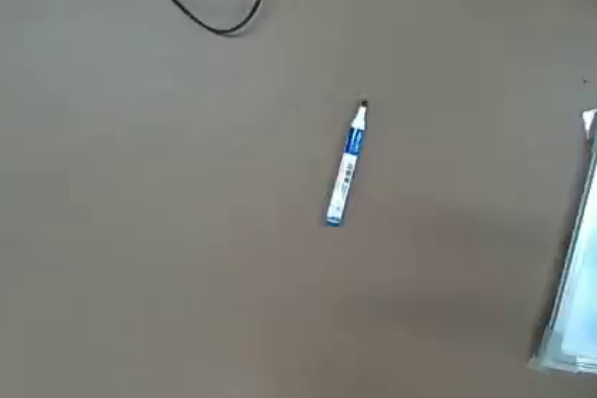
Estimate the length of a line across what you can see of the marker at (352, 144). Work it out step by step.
True span ≈ 13.6 cm
Opposite edges: (332, 224), (364, 100)
Span in the image = sqrt((364 - 332)^2 + (224 - 100)^2) = 128 px
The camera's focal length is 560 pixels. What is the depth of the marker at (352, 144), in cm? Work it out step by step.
Depth = focal length * true span / span in the image = 560 * 13.6 / 128 = 59.5 cm
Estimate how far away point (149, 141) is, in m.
0.587
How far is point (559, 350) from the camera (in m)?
0.644
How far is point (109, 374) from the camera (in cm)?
64.0
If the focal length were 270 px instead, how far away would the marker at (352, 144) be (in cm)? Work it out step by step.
Depth = focal length * true span / span in the image = 270 * 13.6 / 128 = 28.7 cm
